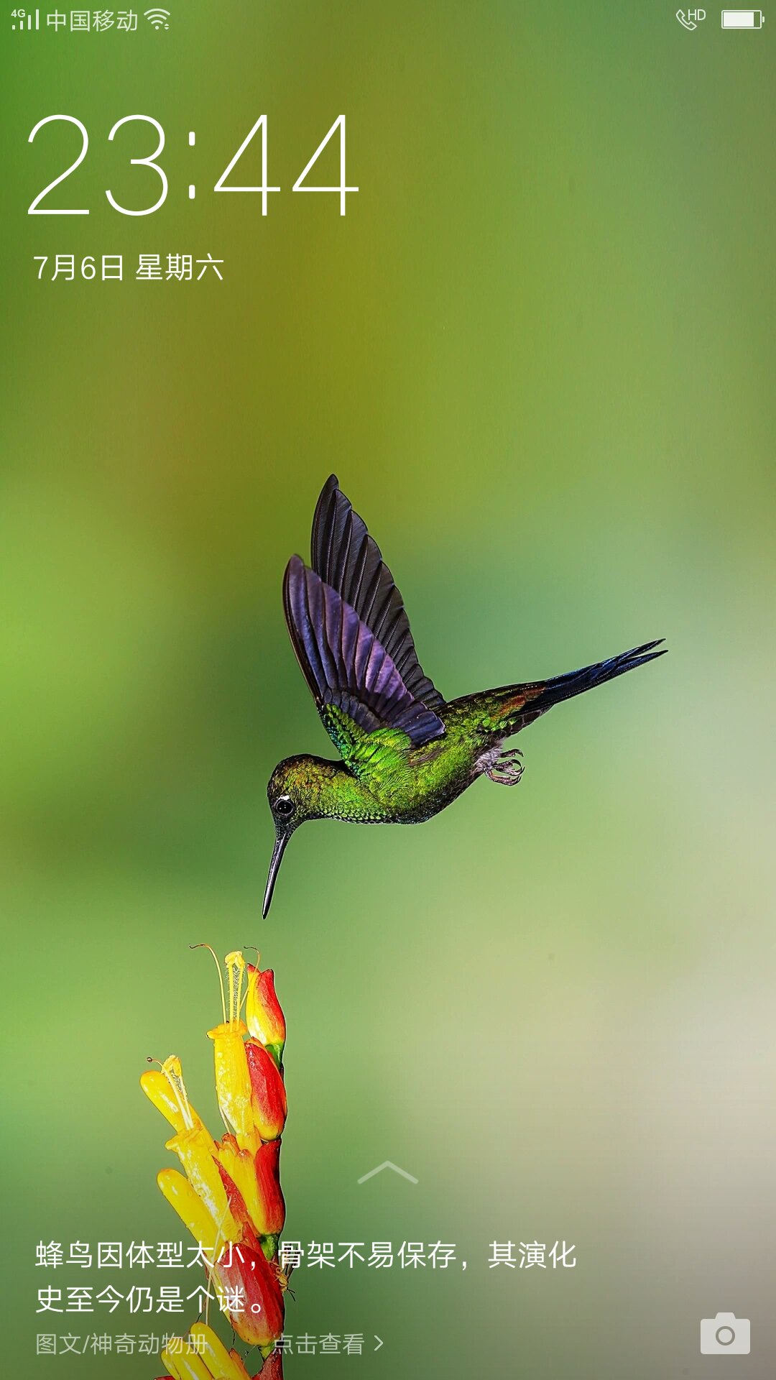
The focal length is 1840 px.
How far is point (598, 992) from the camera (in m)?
0.454
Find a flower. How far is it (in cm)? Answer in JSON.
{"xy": [232, 1173], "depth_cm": 43.4}
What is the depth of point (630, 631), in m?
0.456
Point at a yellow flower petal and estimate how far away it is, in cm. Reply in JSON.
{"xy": [233, 1079], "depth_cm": 44.0}
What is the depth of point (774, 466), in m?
0.454
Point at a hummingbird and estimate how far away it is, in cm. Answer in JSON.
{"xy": [391, 694], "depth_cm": 44.0}
